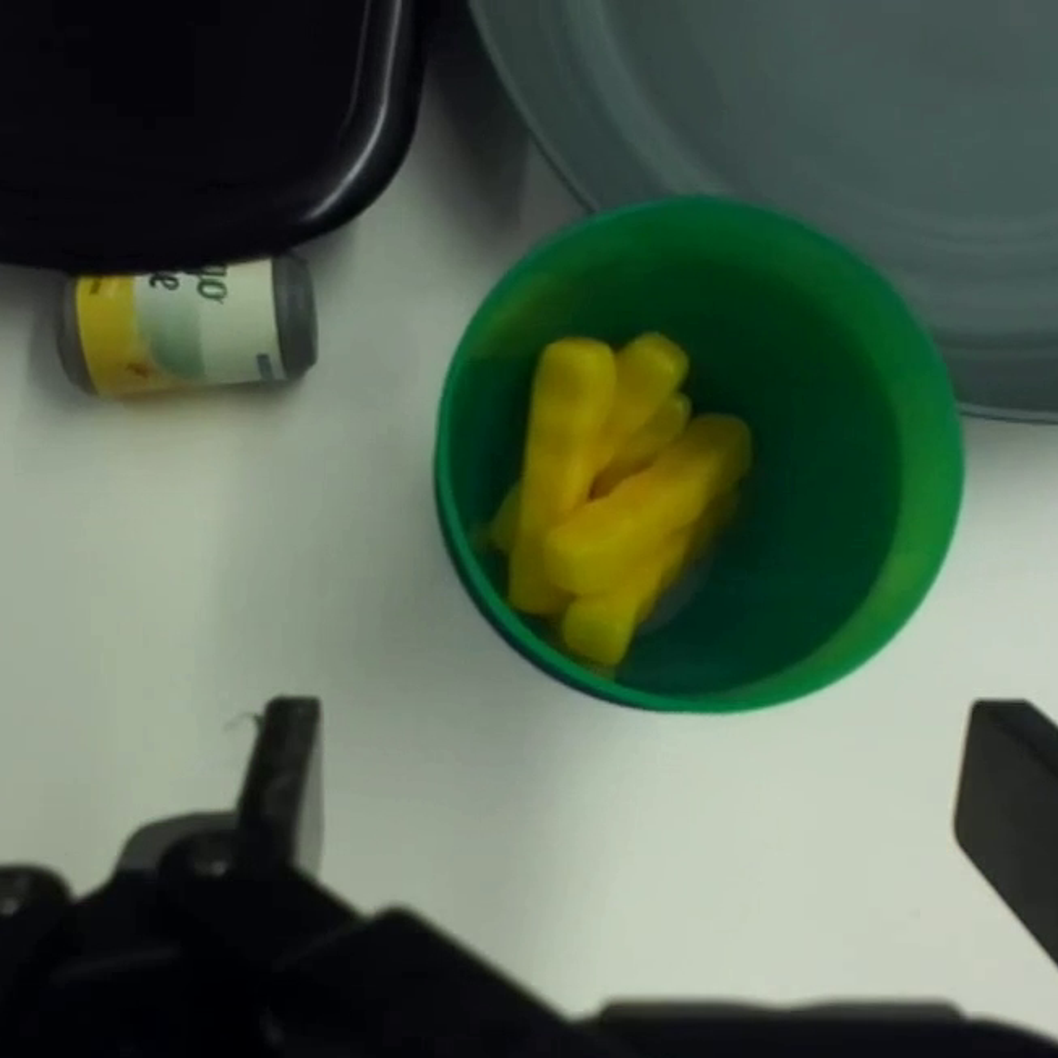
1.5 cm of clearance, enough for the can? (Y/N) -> N.
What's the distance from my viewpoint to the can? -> 25.0 cm.
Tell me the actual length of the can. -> 5.4 cm.
